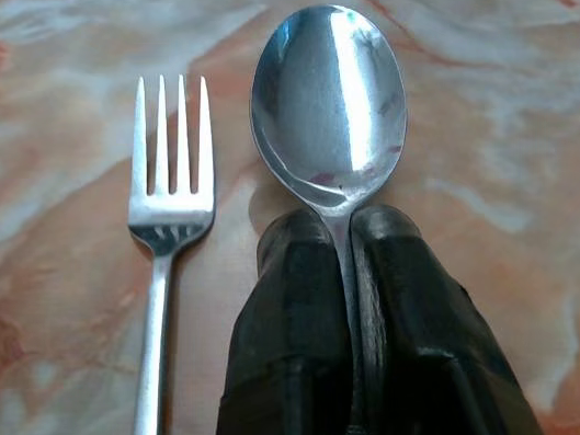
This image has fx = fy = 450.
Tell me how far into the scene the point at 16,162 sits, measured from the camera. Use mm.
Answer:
Roughly 132 millimetres.
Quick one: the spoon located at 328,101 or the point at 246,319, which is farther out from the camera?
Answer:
I'd go with the spoon located at 328,101.
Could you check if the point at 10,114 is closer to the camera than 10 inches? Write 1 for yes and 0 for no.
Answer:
1
